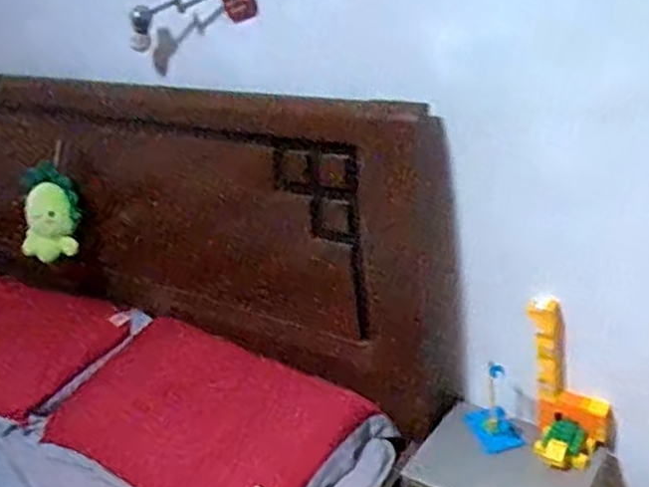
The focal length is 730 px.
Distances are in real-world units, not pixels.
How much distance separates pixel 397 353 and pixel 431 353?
70 mm

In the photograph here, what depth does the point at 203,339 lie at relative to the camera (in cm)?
153.5

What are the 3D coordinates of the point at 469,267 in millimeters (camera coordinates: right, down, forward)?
(289, 48, 1446)

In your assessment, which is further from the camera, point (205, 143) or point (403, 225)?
point (403, 225)

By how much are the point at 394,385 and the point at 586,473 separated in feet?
1.340

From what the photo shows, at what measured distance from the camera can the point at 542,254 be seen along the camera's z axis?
1439mm

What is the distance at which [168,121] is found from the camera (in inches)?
43.66

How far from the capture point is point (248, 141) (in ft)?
4.025

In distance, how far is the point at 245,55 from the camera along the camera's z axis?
151.4cm

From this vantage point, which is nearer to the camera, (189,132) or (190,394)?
(189,132)

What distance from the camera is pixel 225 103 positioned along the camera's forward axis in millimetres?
1149

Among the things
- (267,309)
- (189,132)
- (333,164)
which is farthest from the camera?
(267,309)

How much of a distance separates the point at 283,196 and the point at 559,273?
22.60 inches

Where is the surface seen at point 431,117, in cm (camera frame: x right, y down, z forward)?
(19.4, -23.0, 131.3)

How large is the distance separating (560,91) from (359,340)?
63.1 centimetres

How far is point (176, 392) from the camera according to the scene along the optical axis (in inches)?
62.38

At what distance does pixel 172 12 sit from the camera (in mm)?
1664

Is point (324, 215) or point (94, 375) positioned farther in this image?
point (94, 375)

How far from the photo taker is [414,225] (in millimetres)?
1435

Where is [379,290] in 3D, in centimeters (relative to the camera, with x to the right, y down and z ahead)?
(11.0, 9.3, 145.7)

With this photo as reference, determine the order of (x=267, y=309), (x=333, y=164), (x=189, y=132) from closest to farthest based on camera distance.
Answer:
(x=189, y=132)
(x=333, y=164)
(x=267, y=309)

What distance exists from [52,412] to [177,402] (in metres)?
0.271

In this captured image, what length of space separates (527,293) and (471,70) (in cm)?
45.7
